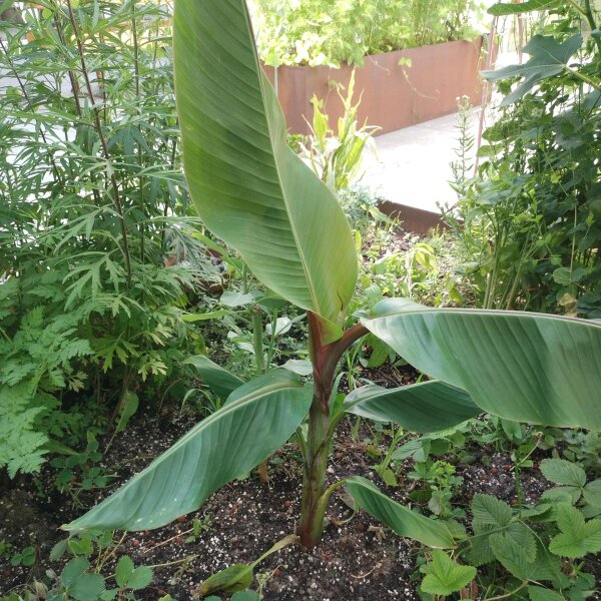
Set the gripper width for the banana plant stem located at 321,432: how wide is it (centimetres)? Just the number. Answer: 3.6
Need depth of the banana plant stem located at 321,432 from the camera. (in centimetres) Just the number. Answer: 127.1
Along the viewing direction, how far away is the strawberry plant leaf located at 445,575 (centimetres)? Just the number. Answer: 118.5
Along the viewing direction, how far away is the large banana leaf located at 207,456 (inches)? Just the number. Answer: 44.6
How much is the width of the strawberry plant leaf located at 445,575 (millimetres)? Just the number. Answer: 71
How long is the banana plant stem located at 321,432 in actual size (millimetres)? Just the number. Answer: 343
